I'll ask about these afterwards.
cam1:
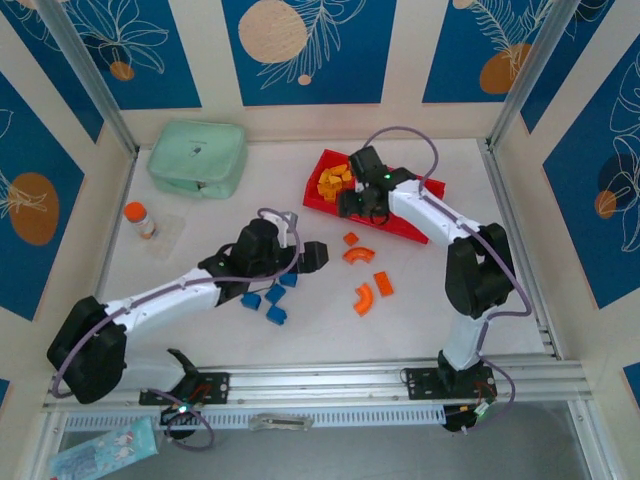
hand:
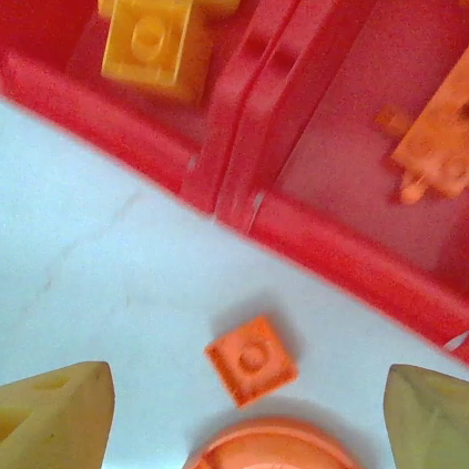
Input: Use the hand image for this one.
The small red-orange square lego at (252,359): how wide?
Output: 3.2 centimeters
